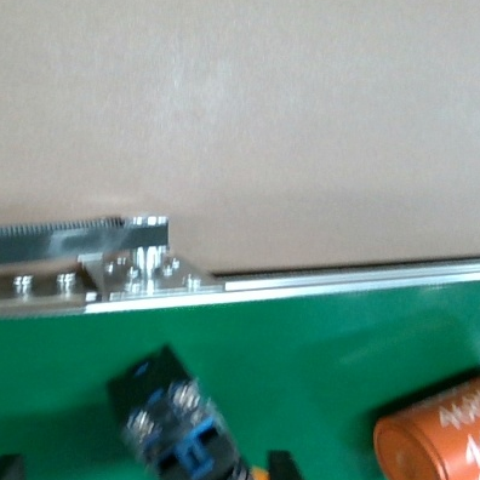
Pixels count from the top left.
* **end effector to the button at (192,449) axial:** 0.006 metres.
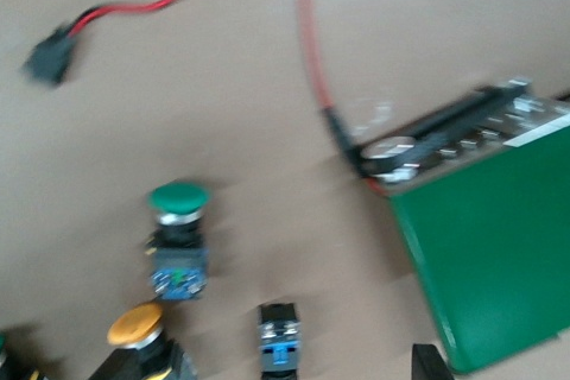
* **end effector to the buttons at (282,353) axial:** 0.168 metres.
